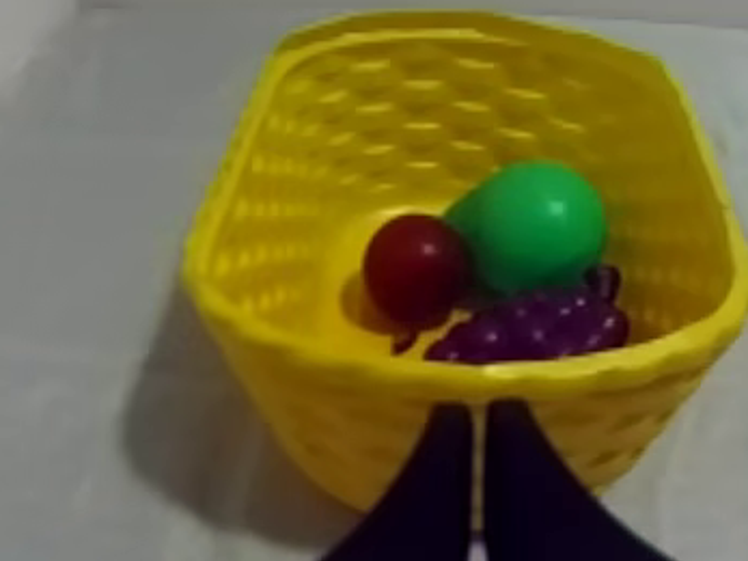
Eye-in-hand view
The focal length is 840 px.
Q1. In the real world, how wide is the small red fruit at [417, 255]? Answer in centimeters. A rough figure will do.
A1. My estimate is 5cm.

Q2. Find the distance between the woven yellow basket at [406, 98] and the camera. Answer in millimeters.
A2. Close to 412mm.

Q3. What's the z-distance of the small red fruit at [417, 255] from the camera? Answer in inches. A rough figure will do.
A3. 14in.

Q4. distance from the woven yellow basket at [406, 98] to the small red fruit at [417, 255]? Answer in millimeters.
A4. Close to 98mm.

